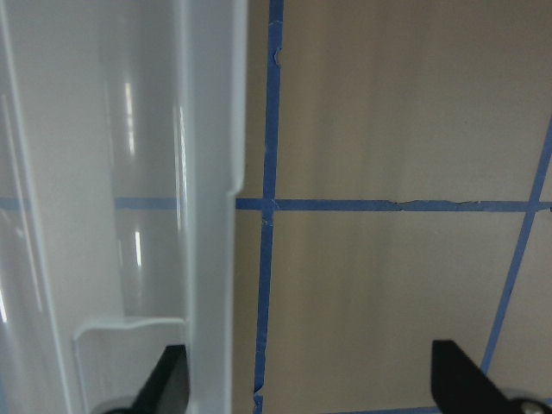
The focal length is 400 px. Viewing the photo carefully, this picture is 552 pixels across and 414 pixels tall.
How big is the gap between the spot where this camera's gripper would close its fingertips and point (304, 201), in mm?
185

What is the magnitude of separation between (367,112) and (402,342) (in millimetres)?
235

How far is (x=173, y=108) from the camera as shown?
0.295 m

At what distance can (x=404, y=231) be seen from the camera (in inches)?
14.02

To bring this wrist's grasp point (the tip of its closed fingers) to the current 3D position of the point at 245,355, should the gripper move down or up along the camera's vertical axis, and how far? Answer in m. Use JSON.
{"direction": "down", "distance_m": 0.085}

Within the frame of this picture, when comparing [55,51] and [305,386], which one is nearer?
[55,51]

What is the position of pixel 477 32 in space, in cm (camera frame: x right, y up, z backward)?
(15.0, 13.2, -30.1)

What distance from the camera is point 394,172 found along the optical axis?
0.334 meters

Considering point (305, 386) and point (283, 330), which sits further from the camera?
point (305, 386)

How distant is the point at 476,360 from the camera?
42.3 cm

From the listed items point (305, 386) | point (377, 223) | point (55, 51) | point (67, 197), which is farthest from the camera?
point (305, 386)

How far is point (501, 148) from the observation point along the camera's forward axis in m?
0.338

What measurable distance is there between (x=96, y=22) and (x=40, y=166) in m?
0.113

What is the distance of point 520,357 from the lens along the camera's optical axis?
43.0 cm

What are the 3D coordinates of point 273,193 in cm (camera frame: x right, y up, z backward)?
(-0.3, 1.1, -32.9)

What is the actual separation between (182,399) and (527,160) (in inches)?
13.43

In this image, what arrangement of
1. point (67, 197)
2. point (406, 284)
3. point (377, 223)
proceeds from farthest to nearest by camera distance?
point (406, 284)
point (377, 223)
point (67, 197)

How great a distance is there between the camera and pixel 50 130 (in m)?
0.291

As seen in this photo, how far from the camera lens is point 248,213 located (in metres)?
0.332

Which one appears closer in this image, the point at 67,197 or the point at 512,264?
the point at 67,197

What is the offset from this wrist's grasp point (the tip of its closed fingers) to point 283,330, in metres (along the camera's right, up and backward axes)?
(-0.007, -0.059, -0.220)

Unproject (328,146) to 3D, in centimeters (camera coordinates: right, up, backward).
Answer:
(4.0, 4.8, -31.9)

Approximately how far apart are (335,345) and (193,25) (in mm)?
308

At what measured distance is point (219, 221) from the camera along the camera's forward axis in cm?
33.2

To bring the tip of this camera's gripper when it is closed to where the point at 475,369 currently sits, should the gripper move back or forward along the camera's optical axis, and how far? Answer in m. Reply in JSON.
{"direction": "back", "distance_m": 0.038}

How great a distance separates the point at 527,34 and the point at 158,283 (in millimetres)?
358

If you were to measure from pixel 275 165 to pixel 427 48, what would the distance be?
0.144 meters
